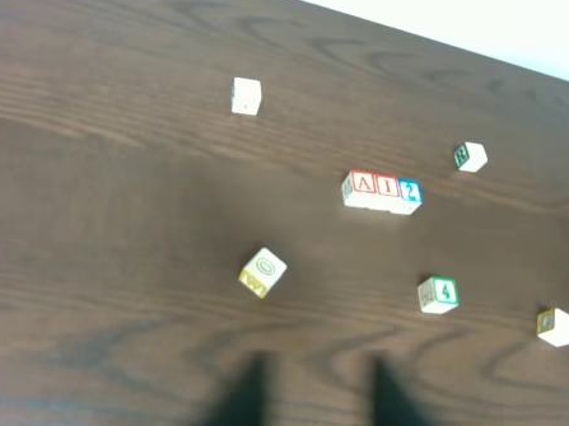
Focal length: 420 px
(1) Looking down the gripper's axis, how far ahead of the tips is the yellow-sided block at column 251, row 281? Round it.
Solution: 25 centimetres
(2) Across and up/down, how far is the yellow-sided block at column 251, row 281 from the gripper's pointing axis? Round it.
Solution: Left 6 centimetres, then down 15 centimetres
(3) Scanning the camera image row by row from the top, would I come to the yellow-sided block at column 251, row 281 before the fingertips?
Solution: Yes
